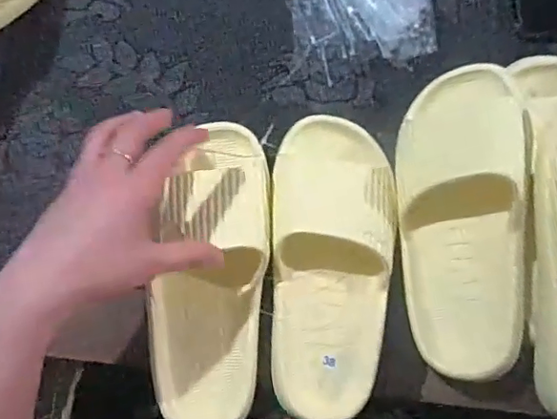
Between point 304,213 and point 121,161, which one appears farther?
point 304,213

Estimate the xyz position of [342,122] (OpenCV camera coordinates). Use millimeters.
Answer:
(56, -76, 487)

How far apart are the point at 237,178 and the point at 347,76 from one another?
0.164 metres

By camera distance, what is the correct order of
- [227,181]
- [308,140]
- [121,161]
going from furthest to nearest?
1. [308,140]
2. [227,181]
3. [121,161]

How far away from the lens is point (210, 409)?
0.435 meters

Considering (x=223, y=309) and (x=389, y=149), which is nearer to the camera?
(x=223, y=309)

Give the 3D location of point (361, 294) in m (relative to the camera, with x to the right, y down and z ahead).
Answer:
(0.067, 0.070, 0.458)

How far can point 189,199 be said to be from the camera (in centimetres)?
43.1

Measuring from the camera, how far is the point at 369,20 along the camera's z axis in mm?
527

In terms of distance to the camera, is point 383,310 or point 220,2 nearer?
point 383,310

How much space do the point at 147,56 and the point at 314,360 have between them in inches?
12.49

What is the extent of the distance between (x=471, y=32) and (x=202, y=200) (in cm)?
32.2

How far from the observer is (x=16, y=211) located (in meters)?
0.477

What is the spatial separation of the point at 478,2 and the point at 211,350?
42.0 cm

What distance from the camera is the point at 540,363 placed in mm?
444

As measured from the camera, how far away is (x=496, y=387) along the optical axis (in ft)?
1.489

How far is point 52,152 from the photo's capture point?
0.492 m

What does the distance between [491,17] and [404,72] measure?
0.363 ft

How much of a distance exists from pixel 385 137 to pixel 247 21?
6.77 inches

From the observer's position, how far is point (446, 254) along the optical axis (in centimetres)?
45.7

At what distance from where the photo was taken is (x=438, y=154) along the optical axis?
0.478 metres

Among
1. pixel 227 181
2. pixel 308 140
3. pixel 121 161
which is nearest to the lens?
pixel 121 161

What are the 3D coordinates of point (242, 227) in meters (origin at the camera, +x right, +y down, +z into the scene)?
(-0.028, 0.014, 0.424)
